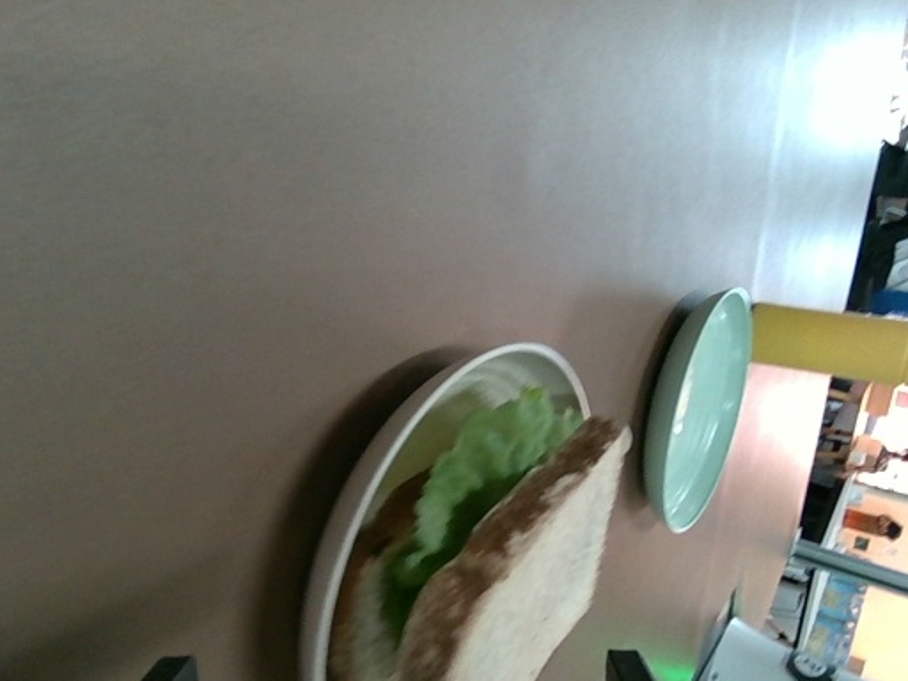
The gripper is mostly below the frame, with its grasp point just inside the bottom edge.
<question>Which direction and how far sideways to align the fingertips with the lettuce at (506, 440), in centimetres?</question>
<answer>Best guess: 3.2 cm right.</answer>
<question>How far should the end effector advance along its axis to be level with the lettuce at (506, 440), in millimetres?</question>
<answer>Roughly 108 mm.</answer>
